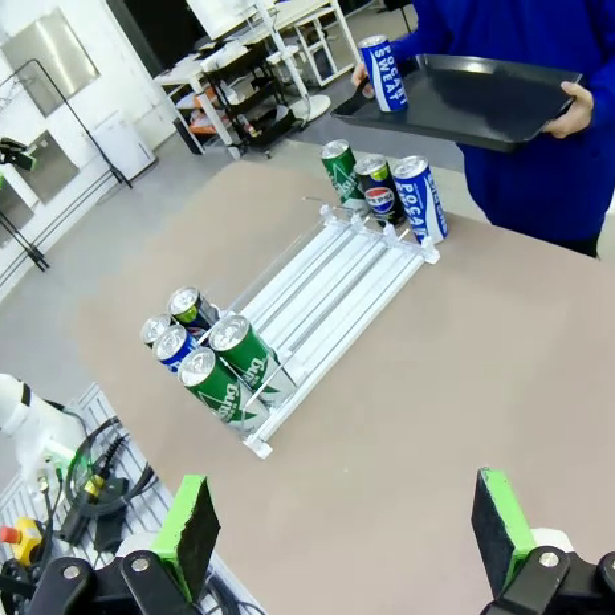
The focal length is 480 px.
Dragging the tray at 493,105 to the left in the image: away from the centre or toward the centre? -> toward the centre
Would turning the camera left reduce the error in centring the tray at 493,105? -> no
